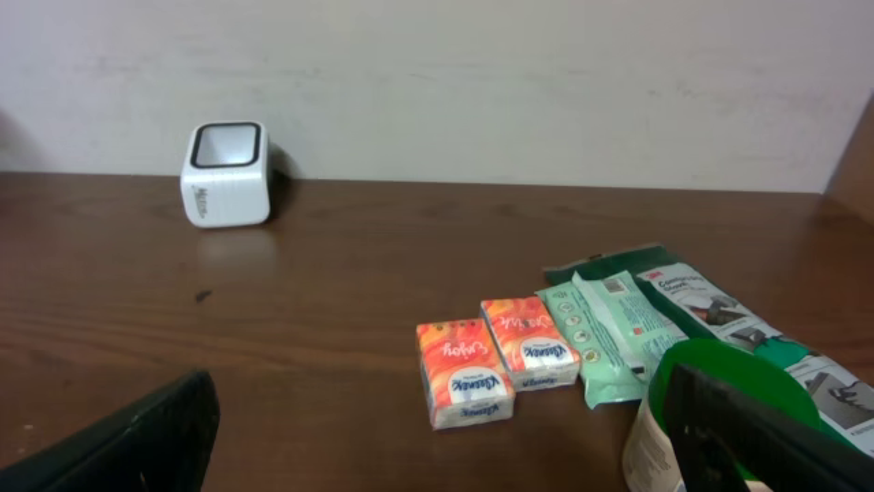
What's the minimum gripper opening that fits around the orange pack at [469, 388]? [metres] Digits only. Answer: 0.052
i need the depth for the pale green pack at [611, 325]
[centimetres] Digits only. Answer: 33.1
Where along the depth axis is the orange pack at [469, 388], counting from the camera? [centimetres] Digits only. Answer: 27.6
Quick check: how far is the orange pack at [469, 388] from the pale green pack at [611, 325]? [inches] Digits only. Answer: 5.0
